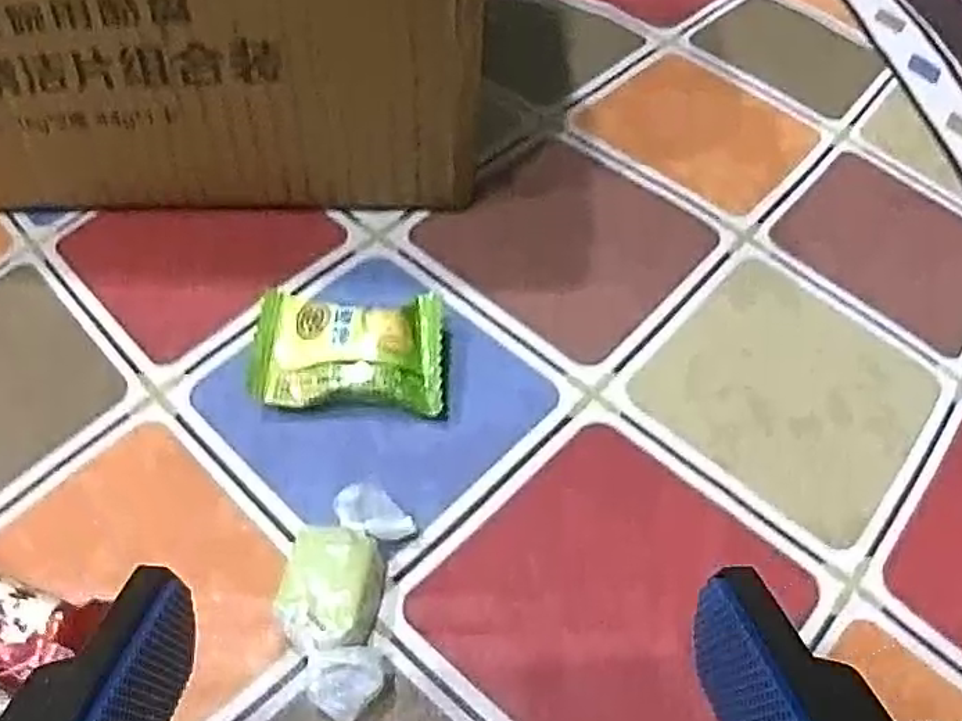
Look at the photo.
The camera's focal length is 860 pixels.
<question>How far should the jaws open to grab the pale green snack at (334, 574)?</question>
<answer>0.8 inches</answer>
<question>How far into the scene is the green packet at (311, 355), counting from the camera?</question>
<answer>7.7 inches</answer>
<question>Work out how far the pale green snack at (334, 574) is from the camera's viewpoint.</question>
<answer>6.3 inches</answer>
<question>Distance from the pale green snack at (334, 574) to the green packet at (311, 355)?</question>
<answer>2.2 inches</answer>
